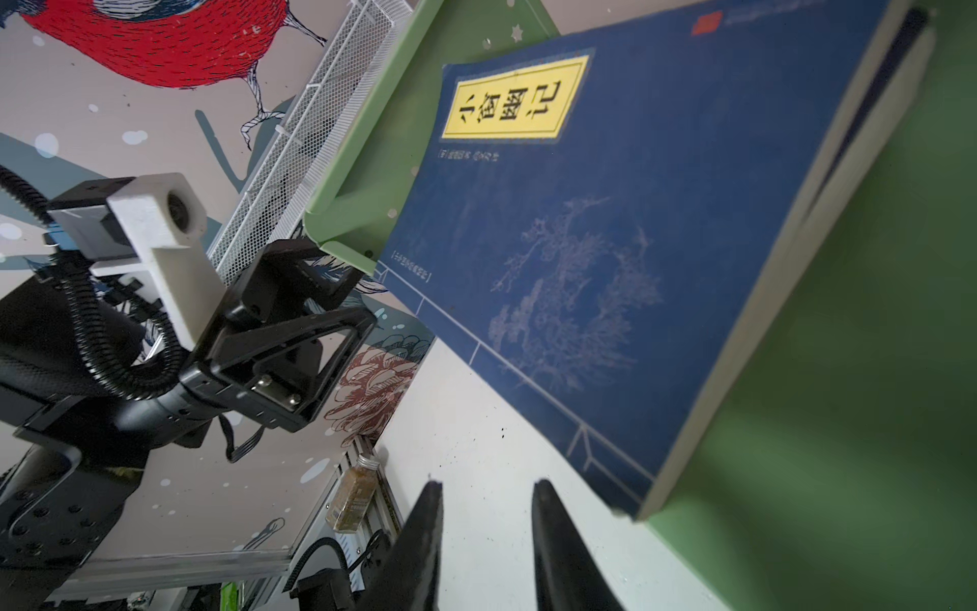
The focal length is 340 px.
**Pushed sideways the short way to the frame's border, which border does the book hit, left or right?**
right

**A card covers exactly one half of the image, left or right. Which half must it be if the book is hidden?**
right

